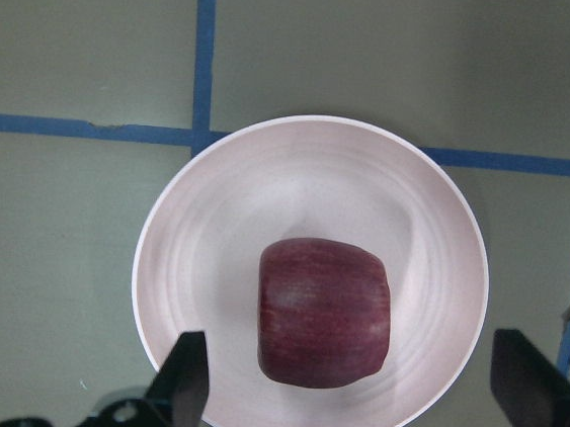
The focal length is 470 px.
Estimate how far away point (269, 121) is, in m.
0.24
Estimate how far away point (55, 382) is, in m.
0.30
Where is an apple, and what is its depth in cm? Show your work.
Pixel: (324, 314)
Edge pixels: (324, 239), (324, 388)
Span in pixels = 388 - 239 = 149 px
True span ≈ 7.1 cm
Depth = focal length * true span / span in pixels = 470 * 7.1 / 149 = 22.4 cm
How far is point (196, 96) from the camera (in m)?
0.27
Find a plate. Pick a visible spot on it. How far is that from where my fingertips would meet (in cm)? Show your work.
Where the fingertips would meet: at (348, 345), depth ≈ 15.9 cm
Plate: at (331, 177), depth ≈ 27.2 cm
Ahead = object depth - fingertip depth = 27.2 - 15.9 = 11.3 cm
Right of the fingertips ≈ -0.1 cm
Down from the fingertips ≈ -6.9 cm
Total distance = sqrt(ahead^2 + right^2 + down^2) = sqrt(11.3^2 + (-0.1)^2 + (-6.9)^2) = 13.2 cm
